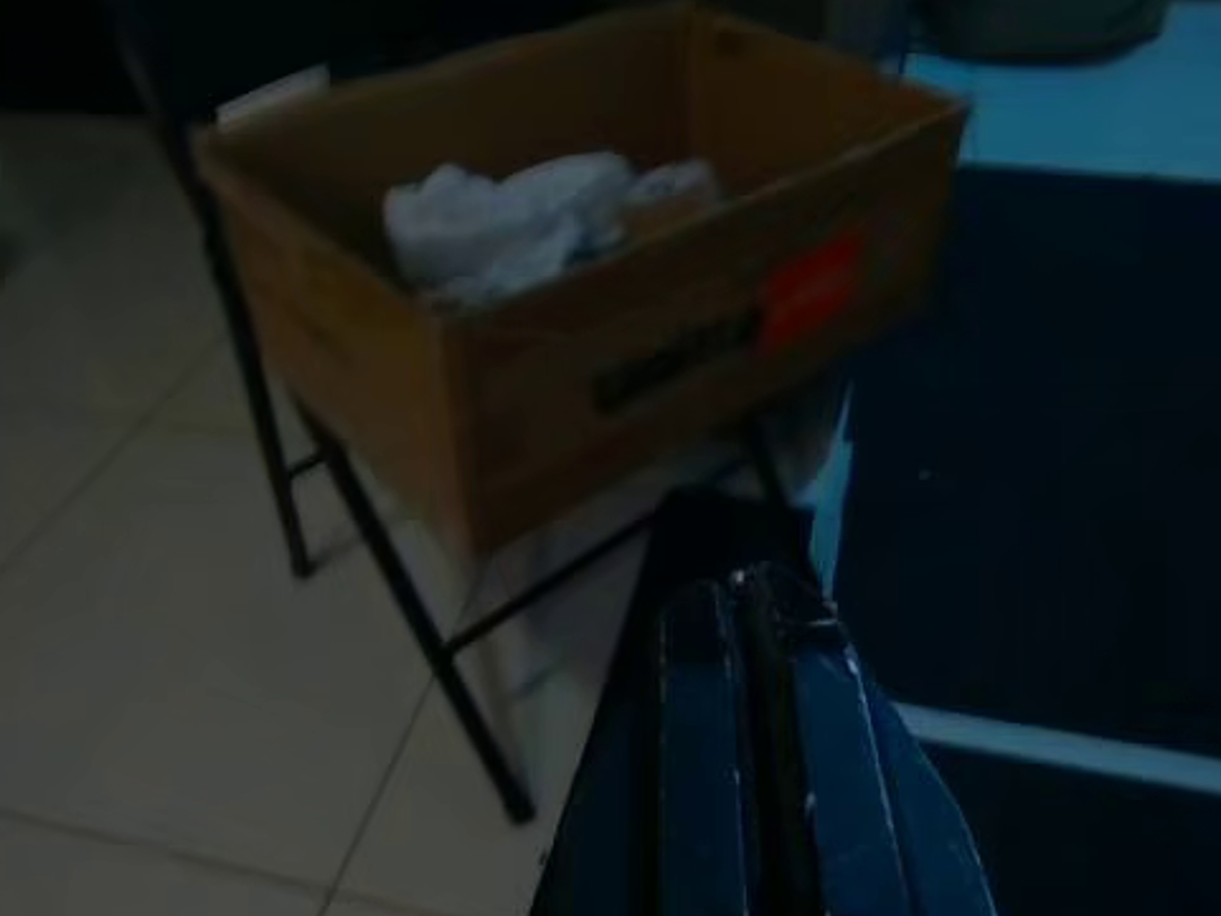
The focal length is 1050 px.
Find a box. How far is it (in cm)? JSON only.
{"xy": [506, 409], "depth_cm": 56.6}
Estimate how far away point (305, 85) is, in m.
0.849
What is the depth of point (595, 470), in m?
0.646
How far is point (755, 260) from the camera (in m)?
0.640
